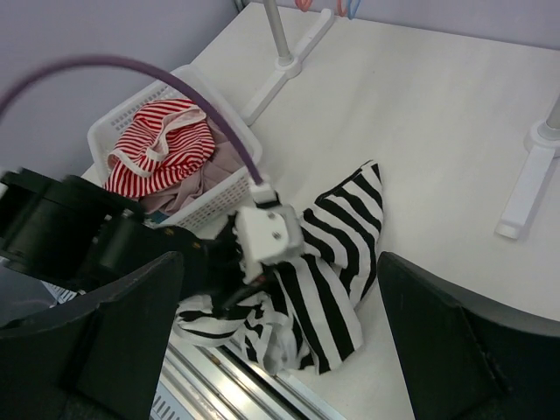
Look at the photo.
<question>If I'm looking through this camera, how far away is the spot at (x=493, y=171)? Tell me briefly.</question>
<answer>It's 52.4 centimeters away.</answer>
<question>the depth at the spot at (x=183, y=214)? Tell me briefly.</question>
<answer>I'd estimate 52.3 centimeters.</answer>
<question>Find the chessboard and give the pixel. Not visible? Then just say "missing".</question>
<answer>missing</answer>
